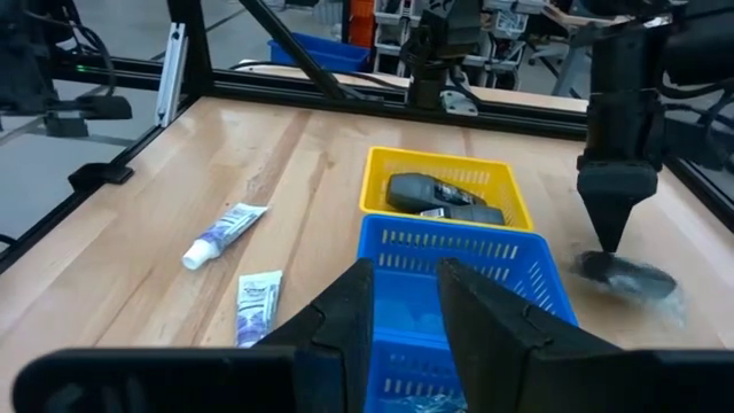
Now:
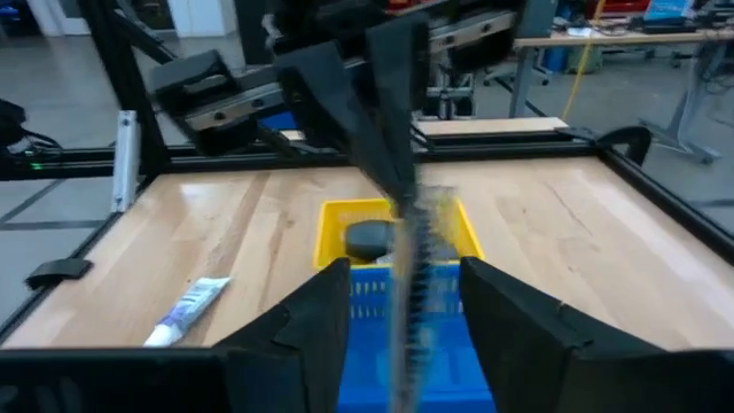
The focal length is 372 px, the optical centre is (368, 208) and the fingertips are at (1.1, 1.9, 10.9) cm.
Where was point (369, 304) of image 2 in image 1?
[408, 256]
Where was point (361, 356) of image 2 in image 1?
[394, 303]
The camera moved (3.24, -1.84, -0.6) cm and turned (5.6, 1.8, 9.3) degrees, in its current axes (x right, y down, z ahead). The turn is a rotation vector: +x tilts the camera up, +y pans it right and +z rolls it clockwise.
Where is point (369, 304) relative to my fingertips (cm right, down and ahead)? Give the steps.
Match in image 1: (408, 256)
Lens distortion: small
Corrected for the turn = (408, 256) rotated by (-5.6, -1.8, -9.3) degrees = (407, 287)
Disparity in x = 407 - 369 = 38 px
Pixels from centre = 407 - 368 = 39 px
Depth = (focal length × move right - pixels from centre × move ahead) / disparity = (372 × 3.24 - 39 × (-0.6)) / 38 = (1205.28 - (-23.4)) / 38 = 1228.68 / 38 = 32.3 cm
Right of the camera = (x - centre x) × depth / focal length = (369 - 368) × 32.3 / 372 = 0.1 cm
Down from the camera = (y - centre y) × depth / focal length = (304 - 208) × 32.3 / 372 = 8.3 cm
Offset = (right, down, depth) - fingertips = (0.1, 8.3, 32.3) - (1.1, 1.9, 10.9) = (-1.0, 6.4, 21.4) cm
Is that point where the fingertips would close? no
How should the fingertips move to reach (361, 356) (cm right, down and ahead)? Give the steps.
Match in image 1: (394, 303)
Lens distortion: small
Corrected for the turn = (394, 303) rotated by (-5.6, -1.8, -9.3) degrees = (401, 338)
Disparity in x = 401 - 361 = 40 px
Pixels from centre = 401 - 368 = 33 px
Depth = (focal length × move right - pixels from centre × move ahead) / disparity = (372 × 3.24 - 33 × (-0.6)) / 40 = (1205.28 - (-19.8)) / 40 = 1225.08 / 40 = 30.6 cm
Right of the camera = (x - centre x) × depth / focal length = (361 - 368) × 30.6 / 372 = -0.6 cm
Down from the camera = (y - centre y) × depth / focal length = (356 - 208) × 30.6 / 372 = 12.2 cm
Offset = (right, down, depth) - fingertips = (-0.6, 12.2, 30.6) - (1.1, 1.9, 10.9) = (-1.7, 10.3, 19.7) cm
Is that point where the fingertips would close? no
